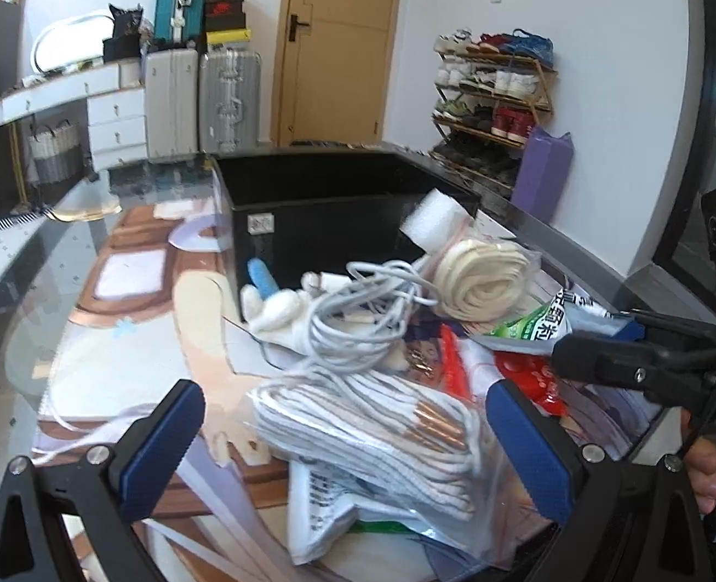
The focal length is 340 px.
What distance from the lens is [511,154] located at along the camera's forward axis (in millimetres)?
1528

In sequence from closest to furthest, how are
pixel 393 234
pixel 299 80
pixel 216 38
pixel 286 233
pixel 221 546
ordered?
1. pixel 221 546
2. pixel 286 233
3. pixel 393 234
4. pixel 216 38
5. pixel 299 80

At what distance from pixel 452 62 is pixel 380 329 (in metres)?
1.907

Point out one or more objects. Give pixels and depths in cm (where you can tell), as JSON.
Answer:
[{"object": "white glove", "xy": [267, 297], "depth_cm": 16.5}, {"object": "open black box", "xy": [321, 205], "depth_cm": 17.4}, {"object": "shoe rack", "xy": [490, 95], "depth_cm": 134.4}, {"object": "packet", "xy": [545, 319]}]

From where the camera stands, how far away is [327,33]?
190.3cm

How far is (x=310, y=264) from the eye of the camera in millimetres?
193

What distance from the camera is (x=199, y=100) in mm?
1473

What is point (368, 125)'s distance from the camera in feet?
8.343

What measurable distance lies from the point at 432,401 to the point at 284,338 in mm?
72

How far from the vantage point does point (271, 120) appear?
2.151 meters

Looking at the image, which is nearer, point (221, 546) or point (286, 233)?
point (221, 546)

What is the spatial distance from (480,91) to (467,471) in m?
1.763

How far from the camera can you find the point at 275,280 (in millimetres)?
188

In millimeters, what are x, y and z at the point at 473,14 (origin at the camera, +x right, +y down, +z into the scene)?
(733, -1695, 1460)

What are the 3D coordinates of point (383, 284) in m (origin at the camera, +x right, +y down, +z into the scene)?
(0.013, -0.004, 0.173)

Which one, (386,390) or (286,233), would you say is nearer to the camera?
(386,390)

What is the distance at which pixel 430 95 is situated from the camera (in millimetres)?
2048

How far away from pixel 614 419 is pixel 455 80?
70.75 inches
